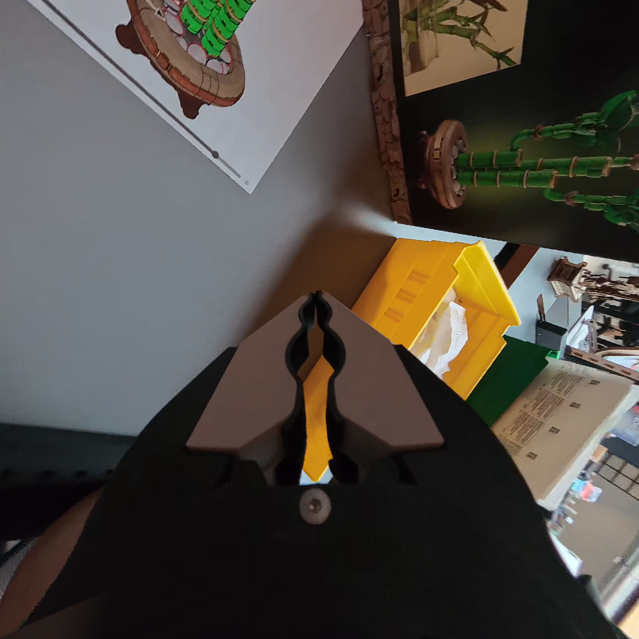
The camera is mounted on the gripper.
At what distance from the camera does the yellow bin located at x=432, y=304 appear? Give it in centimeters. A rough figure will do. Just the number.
25
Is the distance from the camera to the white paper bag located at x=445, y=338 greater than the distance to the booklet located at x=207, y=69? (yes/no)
Yes.
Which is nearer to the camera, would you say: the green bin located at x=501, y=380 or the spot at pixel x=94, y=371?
spot at pixel x=94, y=371
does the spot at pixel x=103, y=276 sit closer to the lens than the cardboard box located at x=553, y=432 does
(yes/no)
Yes.
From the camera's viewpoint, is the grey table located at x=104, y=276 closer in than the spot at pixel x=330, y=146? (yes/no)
Yes.
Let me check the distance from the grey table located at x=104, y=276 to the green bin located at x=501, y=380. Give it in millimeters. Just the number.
600
